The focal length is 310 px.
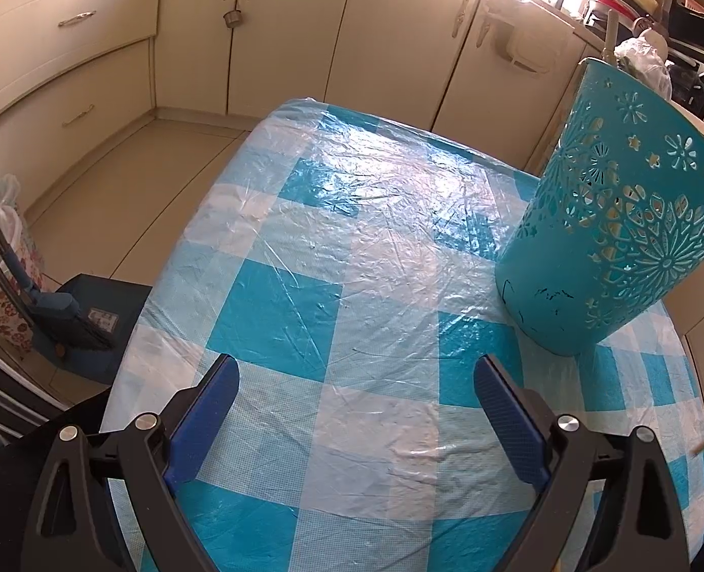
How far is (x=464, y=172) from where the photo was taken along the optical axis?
0.922 feet

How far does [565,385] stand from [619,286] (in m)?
0.075

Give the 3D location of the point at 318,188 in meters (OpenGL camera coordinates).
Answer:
(-0.024, 0.068, -0.211)

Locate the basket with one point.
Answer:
[626, 226]

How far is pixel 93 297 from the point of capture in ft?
1.694

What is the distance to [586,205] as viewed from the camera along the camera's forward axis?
11.5 cm

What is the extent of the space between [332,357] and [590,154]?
0.517ft

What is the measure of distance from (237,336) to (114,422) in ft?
0.236

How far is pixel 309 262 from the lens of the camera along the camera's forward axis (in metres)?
0.170

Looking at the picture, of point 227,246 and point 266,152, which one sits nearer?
point 227,246

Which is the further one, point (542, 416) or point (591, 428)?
point (591, 428)

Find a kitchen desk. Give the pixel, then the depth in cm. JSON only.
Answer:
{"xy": [357, 267], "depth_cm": 17.7}

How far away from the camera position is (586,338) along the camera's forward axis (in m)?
0.150

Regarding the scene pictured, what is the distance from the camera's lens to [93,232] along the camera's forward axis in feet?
2.051

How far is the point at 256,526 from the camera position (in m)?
0.087

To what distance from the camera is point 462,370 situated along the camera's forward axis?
5.94 inches

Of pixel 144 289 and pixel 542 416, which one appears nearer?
pixel 542 416

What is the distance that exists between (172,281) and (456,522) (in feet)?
0.578

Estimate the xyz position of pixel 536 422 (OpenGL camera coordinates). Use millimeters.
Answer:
(51, -39, -70)
